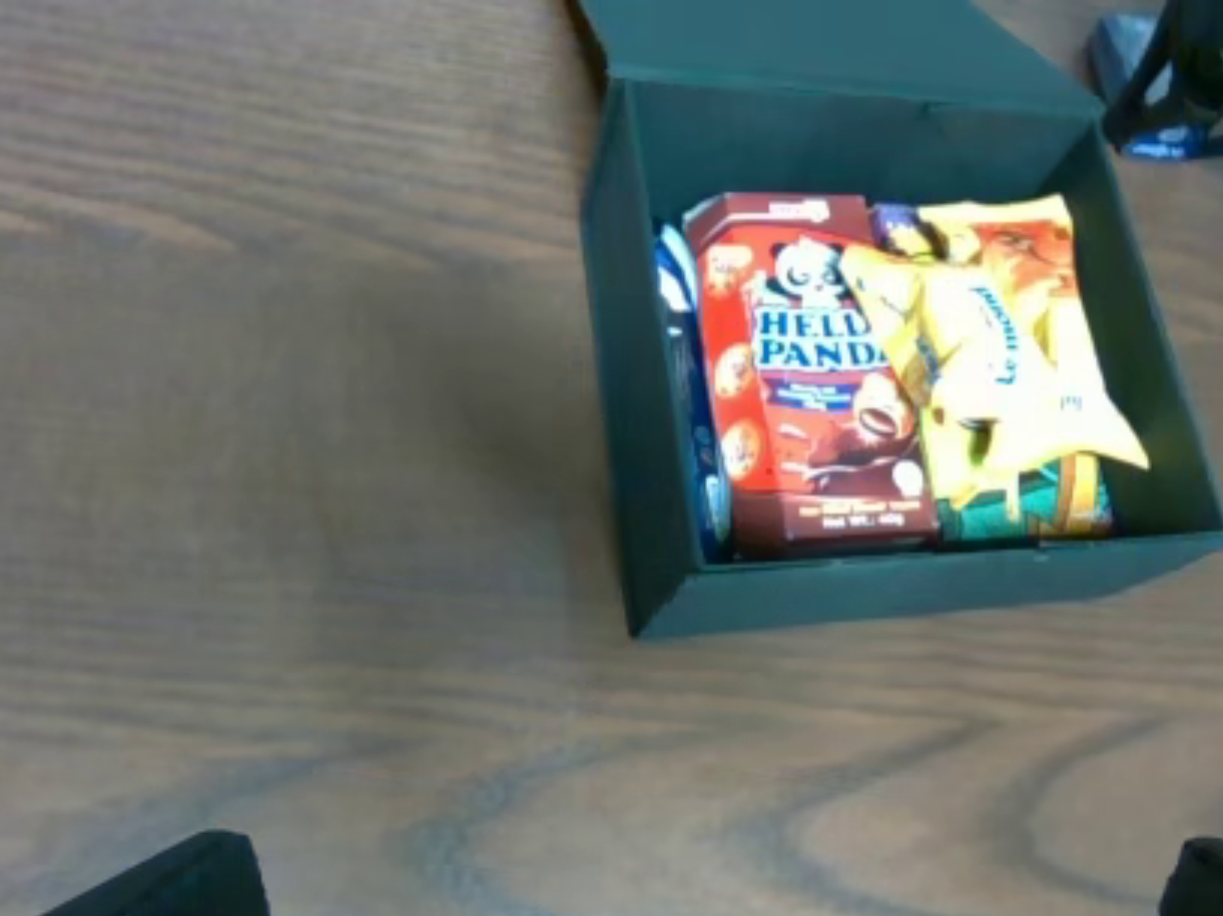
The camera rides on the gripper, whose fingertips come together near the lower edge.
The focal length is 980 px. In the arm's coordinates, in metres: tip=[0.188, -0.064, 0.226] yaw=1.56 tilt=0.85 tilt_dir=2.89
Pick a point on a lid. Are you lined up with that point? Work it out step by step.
Lid: at (860, 46)
Going straight down, the gripper lands at: (499, 900)
Gap right in the image ≈ 0.109 m
Gap up in the image ≈ 0.320 m
Image right, in the arm's axes = (cos(yaw), sin(yaw)) = (cos(1.56), sin(1.56)) = (0.011, 1.000)
Image up, in the arm's axes = (-sin(yaw), cos(yaw)) = (-1.000, 0.011)
Move = gap right · image right + gap up · image up = 0.109 · (0.011, 1.000) + 0.320 · (-1.000, 0.011) = (-0.319, 0.113) m
Target = tip + move = (0.188, -0.064) + (-0.319, 0.113) = (-0.131, 0.049) m
Distance to move = √((-0.319)² + 0.113²) = 0.338 m
Lined up (within 0.02 m)? 0.338 ≥ 0.02, so no
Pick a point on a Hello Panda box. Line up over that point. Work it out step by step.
Hello Panda box: at (812, 409)
Going straight down, the gripper lands at: (499, 900)
Gap right in the image ≈ 0.092 m
Gap up in the image ≈ 0.165 m
Image right, in the arm's axes = (cos(yaw), sin(yaw)) = (cos(1.56), sin(1.56)) = (0.011, 1.000)
Image up, in the arm's axes = (-sin(yaw), cos(yaw)) = (-1.000, 0.011)
Move = gap right · image right + gap up · image up = 0.092 · (0.011, 1.000) + 0.165 · (-1.000, 0.011) = (-0.164, 0.094) m
Target = tip + move = (0.188, -0.064) + (-0.164, 0.094) = (0.024, 0.030) m
Distance to move = √((-0.164)² + 0.094²) = 0.189 m
Lined up before the move (within 0.02 m)? 0.189 ≥ 0.02, so no
